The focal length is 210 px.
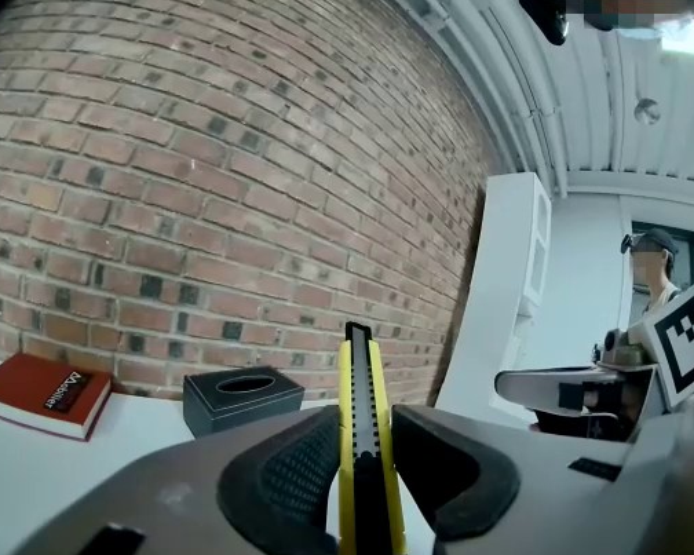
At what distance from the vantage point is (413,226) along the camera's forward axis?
726 millimetres

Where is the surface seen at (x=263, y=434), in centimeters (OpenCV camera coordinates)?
(-3.3, 5.8, 6.3)

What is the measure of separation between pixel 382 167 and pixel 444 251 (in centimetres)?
46.1

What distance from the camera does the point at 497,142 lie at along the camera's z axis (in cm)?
131.0

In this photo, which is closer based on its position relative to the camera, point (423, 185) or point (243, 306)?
point (243, 306)

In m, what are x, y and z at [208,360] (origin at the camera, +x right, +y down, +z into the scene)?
(-0.299, 0.168, 0.380)

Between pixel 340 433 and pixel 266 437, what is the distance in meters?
0.050

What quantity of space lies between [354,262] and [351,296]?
9.8 centimetres

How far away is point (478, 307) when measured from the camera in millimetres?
855

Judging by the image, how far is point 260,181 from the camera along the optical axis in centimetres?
42.5

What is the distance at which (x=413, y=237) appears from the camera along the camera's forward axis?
2.401ft

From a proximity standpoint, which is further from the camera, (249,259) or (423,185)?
(423,185)

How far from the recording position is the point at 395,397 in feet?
2.482

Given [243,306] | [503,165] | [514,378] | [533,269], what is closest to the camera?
[514,378]

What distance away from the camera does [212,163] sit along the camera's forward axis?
36.4 cm

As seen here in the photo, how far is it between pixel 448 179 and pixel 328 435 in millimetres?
1038

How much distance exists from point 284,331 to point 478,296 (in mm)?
866

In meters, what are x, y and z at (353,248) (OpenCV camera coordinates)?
(0.017, -0.081, 0.581)

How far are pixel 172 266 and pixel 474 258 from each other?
50.34 inches

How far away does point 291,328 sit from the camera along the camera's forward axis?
1.605ft

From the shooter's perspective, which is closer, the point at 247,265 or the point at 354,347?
the point at 354,347

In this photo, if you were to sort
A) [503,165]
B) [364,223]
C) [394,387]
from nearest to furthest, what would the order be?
[364,223], [394,387], [503,165]

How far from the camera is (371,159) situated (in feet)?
1.944
